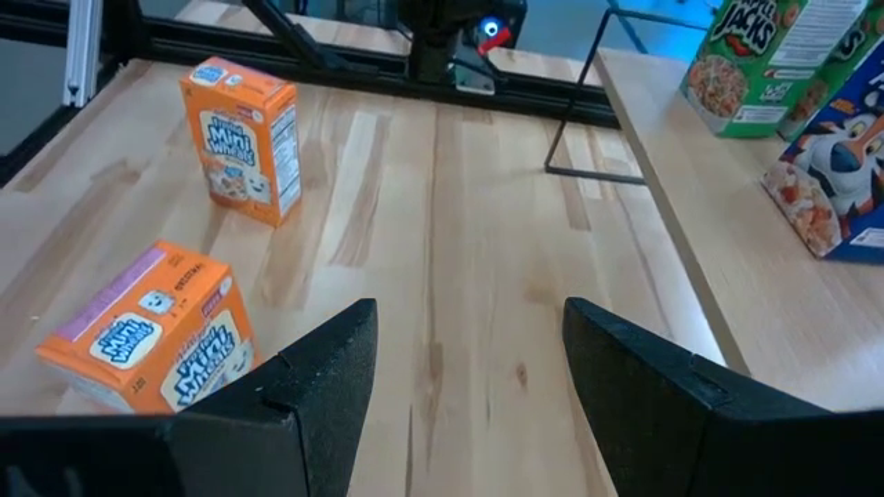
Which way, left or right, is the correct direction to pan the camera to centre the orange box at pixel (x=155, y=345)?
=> left
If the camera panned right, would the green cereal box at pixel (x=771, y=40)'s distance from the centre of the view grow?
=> no
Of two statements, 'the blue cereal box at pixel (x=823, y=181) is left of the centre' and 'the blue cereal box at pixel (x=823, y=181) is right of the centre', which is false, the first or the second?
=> the first
